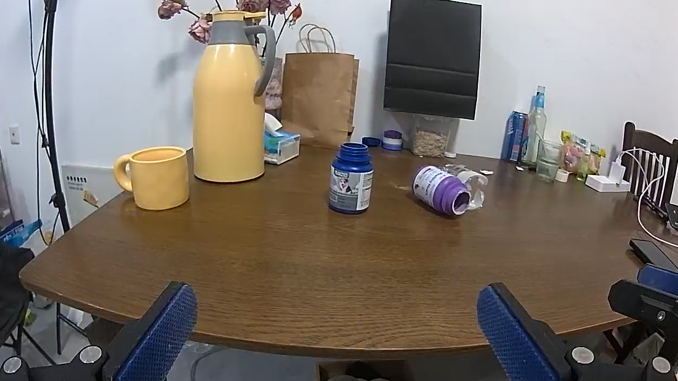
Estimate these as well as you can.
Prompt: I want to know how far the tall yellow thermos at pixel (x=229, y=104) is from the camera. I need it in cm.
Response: 52.2 cm

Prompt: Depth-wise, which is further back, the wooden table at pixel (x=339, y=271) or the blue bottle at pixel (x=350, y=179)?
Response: the blue bottle

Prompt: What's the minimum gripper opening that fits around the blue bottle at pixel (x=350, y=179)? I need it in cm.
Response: 6.3 cm

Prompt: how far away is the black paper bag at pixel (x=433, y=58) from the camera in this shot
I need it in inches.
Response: 30.9 in

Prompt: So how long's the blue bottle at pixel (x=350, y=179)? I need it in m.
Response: 0.106 m

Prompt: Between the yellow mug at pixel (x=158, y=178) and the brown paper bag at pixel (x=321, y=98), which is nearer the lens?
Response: the yellow mug

